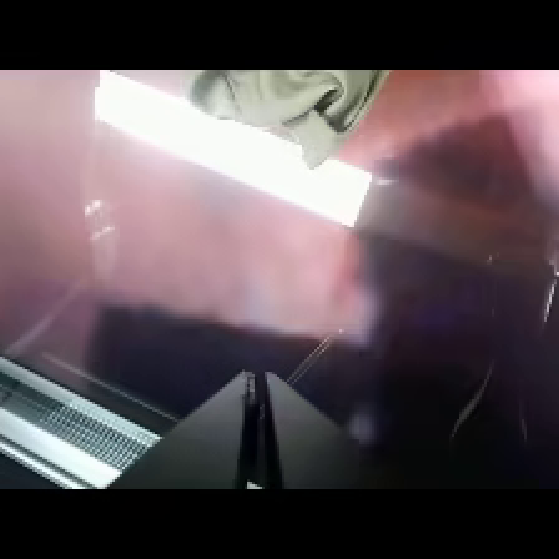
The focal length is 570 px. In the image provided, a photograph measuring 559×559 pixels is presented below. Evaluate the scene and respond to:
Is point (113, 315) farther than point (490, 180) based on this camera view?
Yes

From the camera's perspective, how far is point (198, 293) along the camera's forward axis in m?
0.38

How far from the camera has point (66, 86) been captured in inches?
14.73

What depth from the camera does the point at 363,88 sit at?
0.29 metres

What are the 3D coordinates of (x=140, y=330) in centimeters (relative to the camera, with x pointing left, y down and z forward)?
(7.2, 1.4, 40.6)

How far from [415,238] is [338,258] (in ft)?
0.15

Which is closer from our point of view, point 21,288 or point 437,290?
point 437,290

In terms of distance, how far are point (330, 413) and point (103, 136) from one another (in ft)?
0.76

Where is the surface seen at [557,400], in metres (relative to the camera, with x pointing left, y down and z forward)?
(-0.171, 0.049, 0.312)

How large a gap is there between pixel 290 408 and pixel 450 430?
0.774 feet

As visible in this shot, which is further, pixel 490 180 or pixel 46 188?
pixel 46 188

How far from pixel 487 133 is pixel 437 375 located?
135 millimetres

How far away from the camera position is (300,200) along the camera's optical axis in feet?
1.10

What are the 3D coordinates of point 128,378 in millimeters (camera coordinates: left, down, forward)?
(84, 50, 423)

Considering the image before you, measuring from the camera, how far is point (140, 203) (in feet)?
1.24

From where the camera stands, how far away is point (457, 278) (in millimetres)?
313

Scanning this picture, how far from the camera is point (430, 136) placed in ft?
0.98

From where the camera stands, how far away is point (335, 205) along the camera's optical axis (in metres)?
0.33

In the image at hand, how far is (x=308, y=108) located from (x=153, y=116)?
0.374 ft

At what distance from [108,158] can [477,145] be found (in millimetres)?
225

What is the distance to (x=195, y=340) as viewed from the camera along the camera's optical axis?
1.282ft
